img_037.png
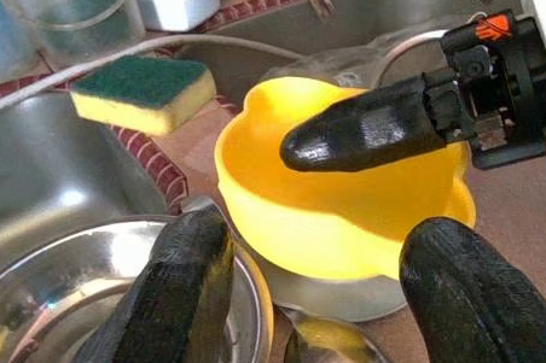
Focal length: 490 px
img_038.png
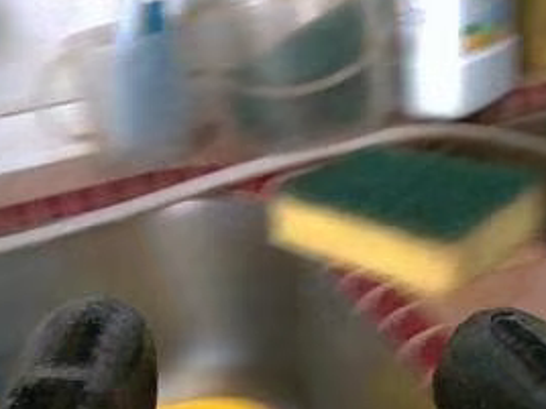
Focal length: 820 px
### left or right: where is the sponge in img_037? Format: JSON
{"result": "left"}

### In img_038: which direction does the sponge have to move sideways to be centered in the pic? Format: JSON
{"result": "left"}

